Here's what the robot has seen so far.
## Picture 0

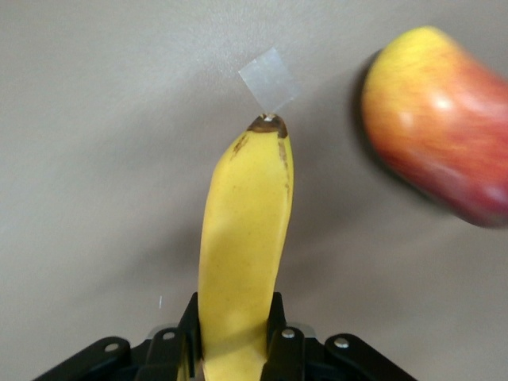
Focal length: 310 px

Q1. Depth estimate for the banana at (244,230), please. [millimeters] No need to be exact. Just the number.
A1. 120

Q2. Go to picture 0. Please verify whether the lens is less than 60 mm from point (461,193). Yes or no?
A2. No

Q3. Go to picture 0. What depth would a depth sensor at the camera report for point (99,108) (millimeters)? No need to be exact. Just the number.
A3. 170

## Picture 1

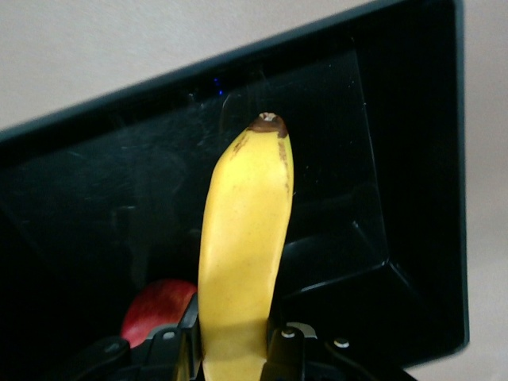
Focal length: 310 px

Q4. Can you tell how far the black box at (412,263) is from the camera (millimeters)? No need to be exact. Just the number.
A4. 268

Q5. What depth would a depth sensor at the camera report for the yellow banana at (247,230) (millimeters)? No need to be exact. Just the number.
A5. 122

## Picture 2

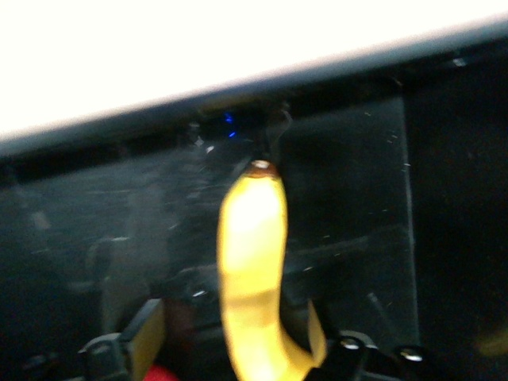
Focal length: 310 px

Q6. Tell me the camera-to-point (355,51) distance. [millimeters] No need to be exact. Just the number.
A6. 160

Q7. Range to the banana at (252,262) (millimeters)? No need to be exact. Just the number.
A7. 165

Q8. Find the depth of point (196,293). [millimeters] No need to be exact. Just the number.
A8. 212

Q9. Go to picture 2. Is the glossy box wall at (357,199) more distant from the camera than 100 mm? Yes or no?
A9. Yes

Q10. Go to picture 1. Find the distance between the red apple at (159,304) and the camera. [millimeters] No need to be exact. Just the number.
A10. 251

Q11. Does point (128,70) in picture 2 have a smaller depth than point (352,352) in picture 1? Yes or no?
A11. No

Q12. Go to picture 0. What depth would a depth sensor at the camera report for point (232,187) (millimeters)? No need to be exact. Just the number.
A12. 117

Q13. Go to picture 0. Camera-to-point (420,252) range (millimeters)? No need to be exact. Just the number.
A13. 212

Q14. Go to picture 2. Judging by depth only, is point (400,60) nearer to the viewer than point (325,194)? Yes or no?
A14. Yes

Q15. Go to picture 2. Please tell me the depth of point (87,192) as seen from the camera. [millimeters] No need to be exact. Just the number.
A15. 184

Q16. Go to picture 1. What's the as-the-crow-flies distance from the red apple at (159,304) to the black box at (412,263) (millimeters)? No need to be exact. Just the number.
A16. 219

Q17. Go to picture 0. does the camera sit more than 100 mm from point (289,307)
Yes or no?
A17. Yes

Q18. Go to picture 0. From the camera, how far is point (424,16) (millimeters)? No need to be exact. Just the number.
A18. 167

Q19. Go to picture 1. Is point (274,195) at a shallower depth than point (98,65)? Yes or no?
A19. Yes

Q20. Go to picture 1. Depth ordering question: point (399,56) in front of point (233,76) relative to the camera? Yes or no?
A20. Yes

